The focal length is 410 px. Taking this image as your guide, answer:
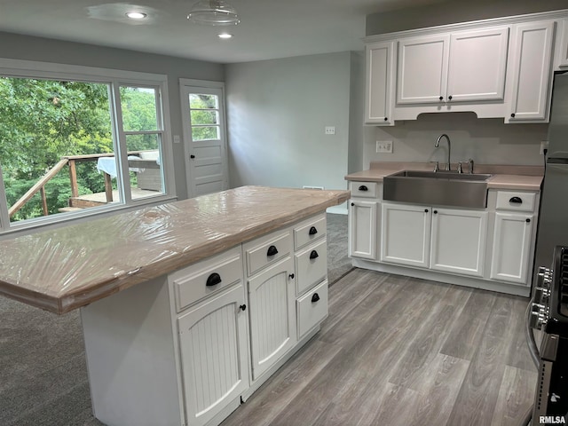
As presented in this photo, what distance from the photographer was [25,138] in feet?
14.1

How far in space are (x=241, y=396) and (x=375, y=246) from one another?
1993 mm

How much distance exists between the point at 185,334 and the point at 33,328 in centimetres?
186

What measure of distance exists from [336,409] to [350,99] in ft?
14.8

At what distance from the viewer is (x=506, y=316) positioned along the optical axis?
9.18 ft

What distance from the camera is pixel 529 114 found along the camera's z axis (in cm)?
303

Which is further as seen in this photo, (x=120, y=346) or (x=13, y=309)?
(x=13, y=309)

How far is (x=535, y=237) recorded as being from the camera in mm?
2900

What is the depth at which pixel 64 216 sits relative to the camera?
4.65m

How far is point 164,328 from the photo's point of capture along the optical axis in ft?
4.92

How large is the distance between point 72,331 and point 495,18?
3.86m

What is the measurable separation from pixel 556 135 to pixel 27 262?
9.95ft

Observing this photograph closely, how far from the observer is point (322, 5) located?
336cm

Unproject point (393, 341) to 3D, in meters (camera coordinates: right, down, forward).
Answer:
(0.67, 0.79, 2.49)

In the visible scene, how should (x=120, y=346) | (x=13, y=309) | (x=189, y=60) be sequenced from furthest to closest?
(x=189, y=60) → (x=13, y=309) → (x=120, y=346)

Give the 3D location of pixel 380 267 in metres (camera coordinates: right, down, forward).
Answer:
(0.87, 0.50, 3.68)

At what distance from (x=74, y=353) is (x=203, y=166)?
4.24m

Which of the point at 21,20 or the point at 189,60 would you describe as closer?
the point at 21,20

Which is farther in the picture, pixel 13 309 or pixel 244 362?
pixel 13 309

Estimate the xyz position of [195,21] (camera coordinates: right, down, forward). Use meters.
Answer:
(-0.56, -1.21, 2.55)

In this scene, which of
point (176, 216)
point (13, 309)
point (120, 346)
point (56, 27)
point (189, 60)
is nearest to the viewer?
point (120, 346)

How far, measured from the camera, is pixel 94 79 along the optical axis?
15.7 feet

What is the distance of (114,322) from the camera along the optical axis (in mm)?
1643
